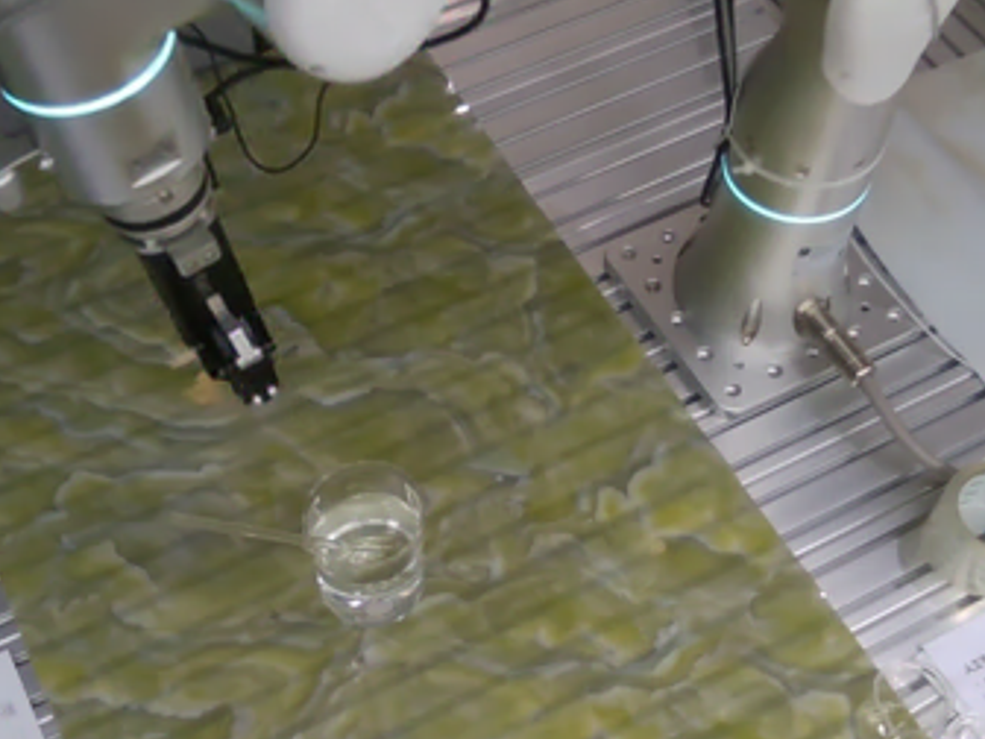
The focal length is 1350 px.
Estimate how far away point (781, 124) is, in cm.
104.0
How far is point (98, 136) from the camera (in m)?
0.73
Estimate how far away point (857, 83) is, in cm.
98.6
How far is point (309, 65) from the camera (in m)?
0.65
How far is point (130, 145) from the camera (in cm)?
74.2
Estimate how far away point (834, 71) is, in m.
0.98
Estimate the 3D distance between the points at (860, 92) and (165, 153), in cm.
52.6
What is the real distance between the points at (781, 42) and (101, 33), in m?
0.53
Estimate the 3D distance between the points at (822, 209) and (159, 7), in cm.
59.4
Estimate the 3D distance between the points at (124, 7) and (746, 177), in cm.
57.9
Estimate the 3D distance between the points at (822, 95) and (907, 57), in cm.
6.4
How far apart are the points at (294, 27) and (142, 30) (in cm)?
11.9
